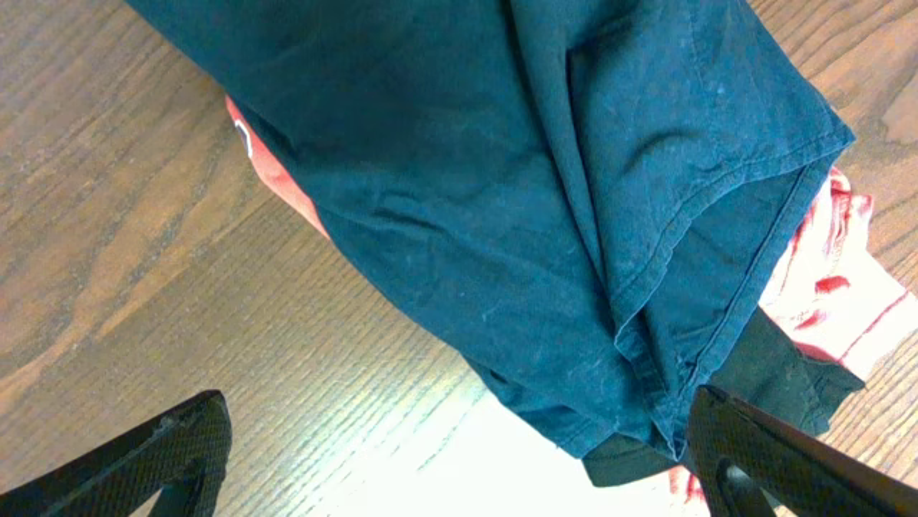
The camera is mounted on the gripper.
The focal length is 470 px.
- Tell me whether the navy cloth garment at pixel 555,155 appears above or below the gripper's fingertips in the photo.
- above
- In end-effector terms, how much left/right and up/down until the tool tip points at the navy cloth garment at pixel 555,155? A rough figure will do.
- right 5 cm, up 2 cm
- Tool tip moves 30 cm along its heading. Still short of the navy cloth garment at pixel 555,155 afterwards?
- no
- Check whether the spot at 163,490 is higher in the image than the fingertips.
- no
